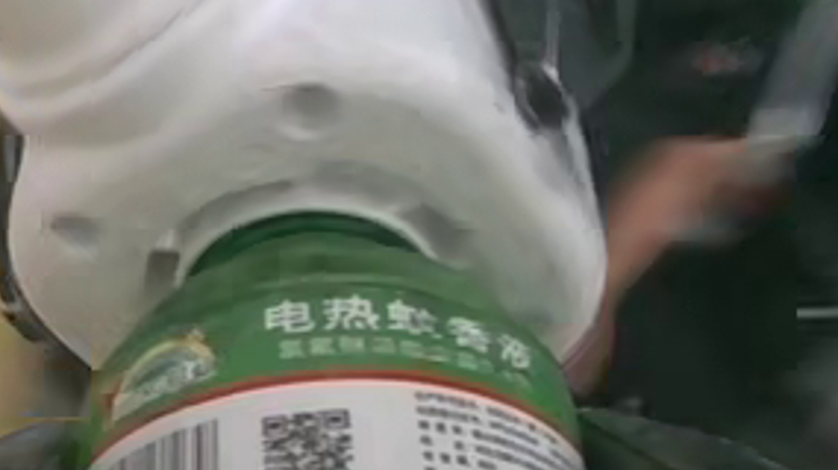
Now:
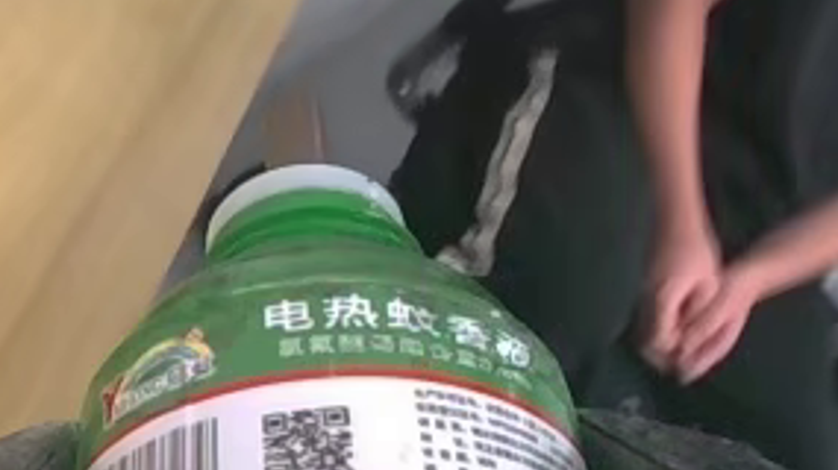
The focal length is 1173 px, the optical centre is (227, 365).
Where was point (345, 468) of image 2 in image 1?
moved
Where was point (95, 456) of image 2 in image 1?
on the gripper
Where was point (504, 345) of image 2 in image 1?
on the gripper
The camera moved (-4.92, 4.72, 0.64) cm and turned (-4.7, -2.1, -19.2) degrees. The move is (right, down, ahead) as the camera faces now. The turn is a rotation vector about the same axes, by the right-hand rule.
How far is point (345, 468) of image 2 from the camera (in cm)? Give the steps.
Match in image 1: it moved, so can't triangulate
Depth ≈ 7.6 cm
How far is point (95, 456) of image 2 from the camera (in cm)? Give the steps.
Match in image 1: it moves with the camera, so can't triangulate
Depth ≈ 8.9 cm
